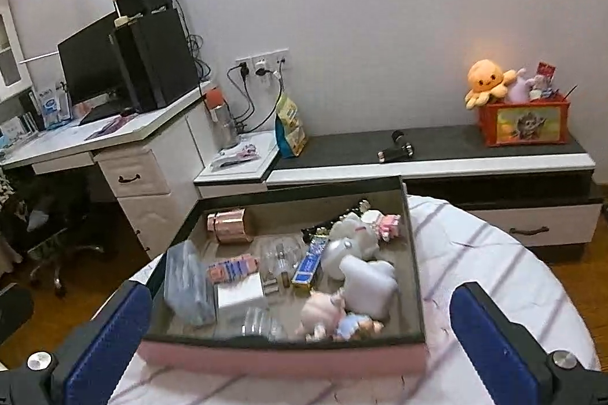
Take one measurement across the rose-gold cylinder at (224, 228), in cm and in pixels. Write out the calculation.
Real size ~ 5.6 cm
Edge pixels: (208, 232), (250, 224)
Size in pixels = sqrt((250 - 208)**2 + (232 - 224)**2) = 43 px
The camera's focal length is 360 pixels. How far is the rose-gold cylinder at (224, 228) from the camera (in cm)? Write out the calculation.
Depth = focal length * real size / size in pixels = 360 * 5.6 / 43 = 46.9 cm
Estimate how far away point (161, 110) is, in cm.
123.4
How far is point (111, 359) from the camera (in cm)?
7.8
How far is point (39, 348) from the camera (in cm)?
123.2
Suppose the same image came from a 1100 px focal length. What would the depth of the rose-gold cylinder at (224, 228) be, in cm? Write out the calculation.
Depth = focal length * real size / size in pixels = 1100 * 5.6 / 43 = 143.3 cm
